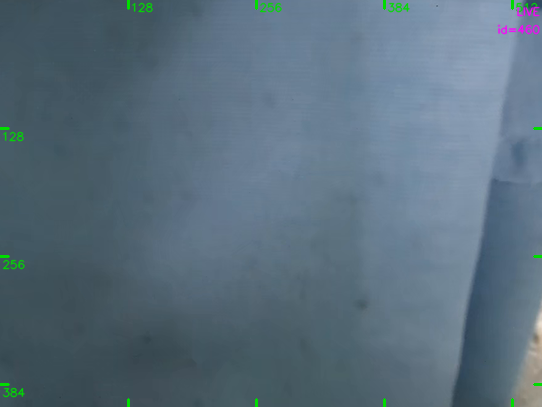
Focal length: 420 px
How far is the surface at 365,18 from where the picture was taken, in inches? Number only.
2.7
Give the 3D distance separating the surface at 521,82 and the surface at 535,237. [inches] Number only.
1.2
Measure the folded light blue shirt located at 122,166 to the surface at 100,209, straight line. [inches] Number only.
0.4
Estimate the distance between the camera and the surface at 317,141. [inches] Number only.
3.0
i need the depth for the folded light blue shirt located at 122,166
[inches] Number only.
3.3
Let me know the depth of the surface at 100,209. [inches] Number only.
3.4
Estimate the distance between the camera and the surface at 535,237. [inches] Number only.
3.3
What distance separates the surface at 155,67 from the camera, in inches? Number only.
3.1
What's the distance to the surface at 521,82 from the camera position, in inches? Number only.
3.0
